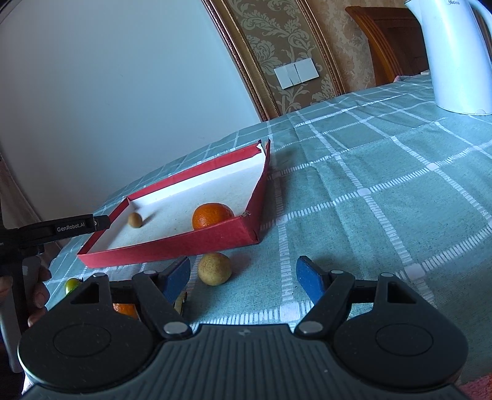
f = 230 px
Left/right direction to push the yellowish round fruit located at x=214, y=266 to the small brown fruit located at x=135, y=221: left.
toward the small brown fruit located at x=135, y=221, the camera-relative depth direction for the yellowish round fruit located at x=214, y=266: farther
